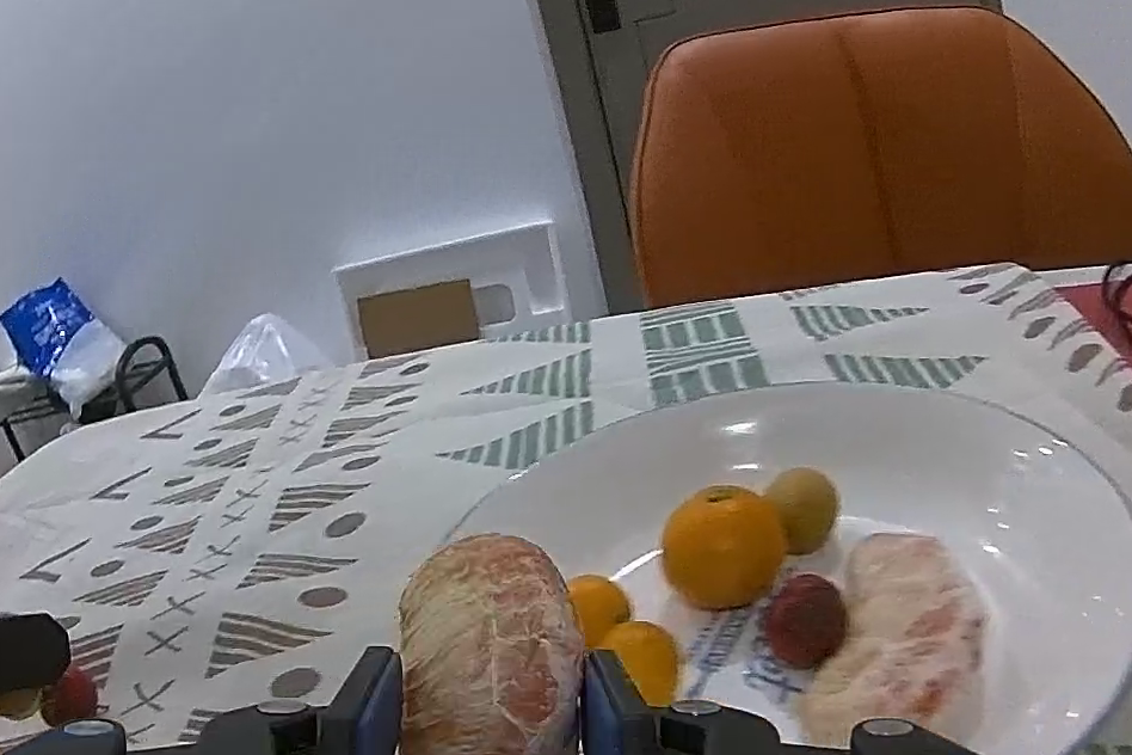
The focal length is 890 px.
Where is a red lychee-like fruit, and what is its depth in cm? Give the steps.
Position in the image: (808, 619)
Endpoints: (783, 666), (824, 577)
Size in the image = sqrt((824 - 783)^2 + (666 - 577)^2) = 98 px
True size: about 2.7 cm
Distance = focal length * true size / size in the image = 890 * 2.7 / 98 = 24.5 cm
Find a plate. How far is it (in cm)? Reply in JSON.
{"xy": [1069, 503], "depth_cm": 22.1}
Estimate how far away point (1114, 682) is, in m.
0.15
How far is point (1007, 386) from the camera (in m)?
0.34
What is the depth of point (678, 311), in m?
0.52
